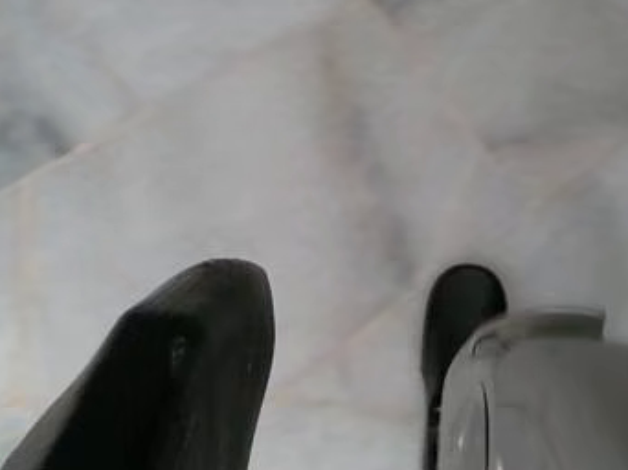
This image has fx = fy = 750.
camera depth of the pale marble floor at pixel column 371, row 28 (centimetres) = 68
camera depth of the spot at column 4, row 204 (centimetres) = 73
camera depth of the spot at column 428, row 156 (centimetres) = 67
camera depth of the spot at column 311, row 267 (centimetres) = 68
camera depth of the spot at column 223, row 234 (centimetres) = 69
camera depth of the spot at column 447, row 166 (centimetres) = 66
